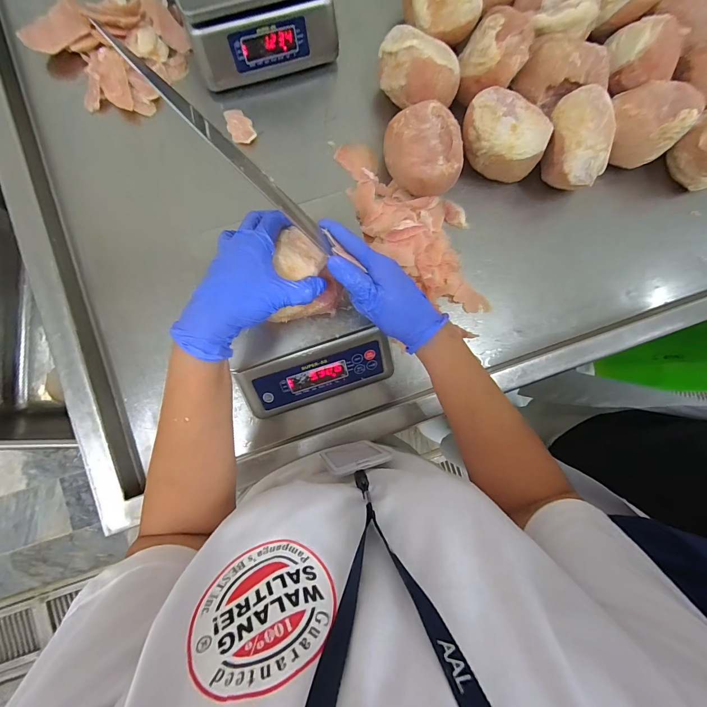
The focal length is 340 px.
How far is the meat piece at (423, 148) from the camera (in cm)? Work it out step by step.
Edge pixels: (425, 100), (425, 196)
Real size ≈ 15.6 cm
Size in pixels = 196 − 100 = 96 px
Depth = focal length × real size ÷ size in pixels = 340 × 15.6 ÷ 96 = 55.2 cm
